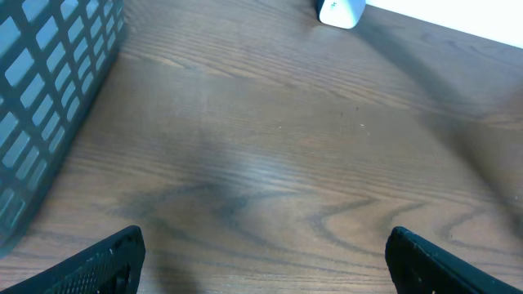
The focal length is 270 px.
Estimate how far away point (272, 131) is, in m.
0.38
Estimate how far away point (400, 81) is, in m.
0.53
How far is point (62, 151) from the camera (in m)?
0.26
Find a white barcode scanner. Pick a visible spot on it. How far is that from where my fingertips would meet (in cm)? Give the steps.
Where the fingertips would meet: pixel (260, 241), depth ≈ 9.5 cm
White barcode scanner: pixel (340, 12), depth ≈ 53.2 cm
Forward = object depth − fingertip depth = 53.2 − 9.5 = 43.7 cm
Right of the fingertips ≈ 15.6 cm
Down from the fingertips ≈ -30.6 cm
Distance = √(forward² + right² + down²) = √(43.7² + 15.6² + (-30.6)²) = 55.6 cm
